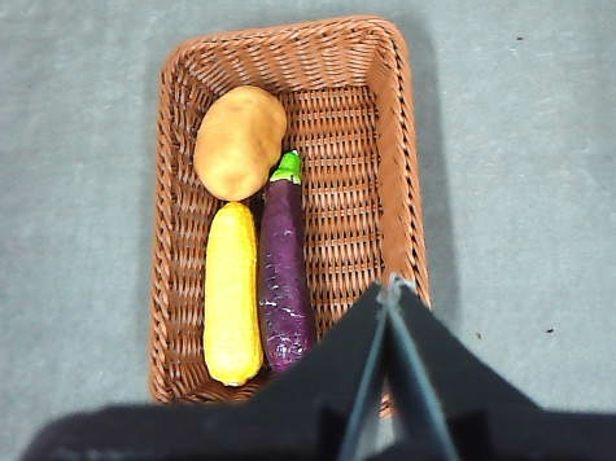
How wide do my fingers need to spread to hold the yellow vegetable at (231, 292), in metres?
0.035 m.

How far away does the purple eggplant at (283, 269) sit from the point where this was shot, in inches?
16.6 in.

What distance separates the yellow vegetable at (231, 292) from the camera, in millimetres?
419 mm.

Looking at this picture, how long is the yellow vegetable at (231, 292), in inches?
5.1 in.

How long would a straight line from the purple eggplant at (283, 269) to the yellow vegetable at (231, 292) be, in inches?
1.6 in.

